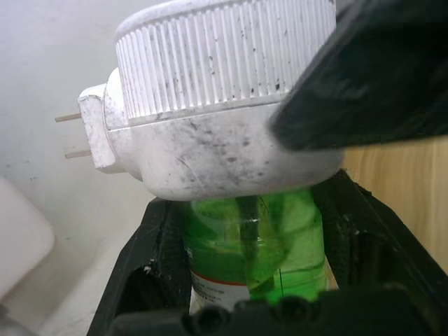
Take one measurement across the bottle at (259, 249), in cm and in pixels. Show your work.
Actual size ~ 3.7 cm
Edges: (189, 257), (322, 243)
Apparent size = sqrt((322 - 189)**2 + (257 - 243)**2) = 134 px
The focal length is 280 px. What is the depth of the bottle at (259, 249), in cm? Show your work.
Distance = focal length * actual size / apparent size = 280 * 3.7 / 134 = 7.7 cm
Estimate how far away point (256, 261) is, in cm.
7.2
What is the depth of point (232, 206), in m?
0.071
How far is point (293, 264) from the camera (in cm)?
7.3
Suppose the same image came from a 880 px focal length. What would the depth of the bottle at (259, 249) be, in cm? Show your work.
Distance = focal length * actual size / apparent size = 880 * 3.7 / 134 = 24.3 cm
